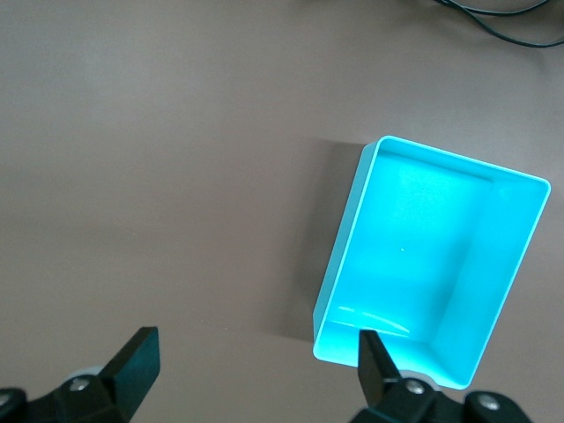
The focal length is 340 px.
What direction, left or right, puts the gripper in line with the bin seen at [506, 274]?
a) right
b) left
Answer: a
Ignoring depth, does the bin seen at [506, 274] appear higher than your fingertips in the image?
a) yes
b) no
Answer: a
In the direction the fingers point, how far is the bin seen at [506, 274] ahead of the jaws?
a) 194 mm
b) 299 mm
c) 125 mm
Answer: b
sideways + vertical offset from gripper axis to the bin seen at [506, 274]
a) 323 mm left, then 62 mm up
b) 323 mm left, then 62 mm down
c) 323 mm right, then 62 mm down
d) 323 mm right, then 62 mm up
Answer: c
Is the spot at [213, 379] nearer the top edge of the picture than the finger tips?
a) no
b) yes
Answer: a
